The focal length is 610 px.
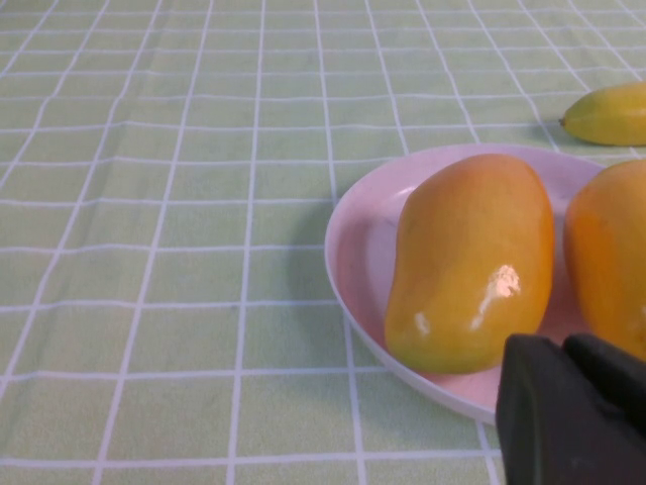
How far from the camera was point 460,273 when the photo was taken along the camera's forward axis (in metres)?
0.231

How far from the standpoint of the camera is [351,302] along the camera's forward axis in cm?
28.5

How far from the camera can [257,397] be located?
255 mm

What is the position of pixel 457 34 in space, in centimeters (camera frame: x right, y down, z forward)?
(12.0, -18.7, 53.2)

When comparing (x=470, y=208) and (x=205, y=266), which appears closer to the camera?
(x=470, y=208)

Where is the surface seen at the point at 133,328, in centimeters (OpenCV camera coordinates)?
(-8.6, 3.6, 28.3)

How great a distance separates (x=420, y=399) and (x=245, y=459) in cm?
7.5

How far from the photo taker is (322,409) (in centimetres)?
25.1

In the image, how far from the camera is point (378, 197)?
341 mm

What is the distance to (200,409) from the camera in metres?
0.251

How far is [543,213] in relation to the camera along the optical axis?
261 millimetres

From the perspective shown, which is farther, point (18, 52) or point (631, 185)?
point (18, 52)

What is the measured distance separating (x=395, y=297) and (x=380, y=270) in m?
0.066

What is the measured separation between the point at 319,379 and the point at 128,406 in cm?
7.9

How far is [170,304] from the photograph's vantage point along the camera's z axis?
295mm

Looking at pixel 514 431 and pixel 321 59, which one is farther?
pixel 321 59

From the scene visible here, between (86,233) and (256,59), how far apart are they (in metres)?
0.233
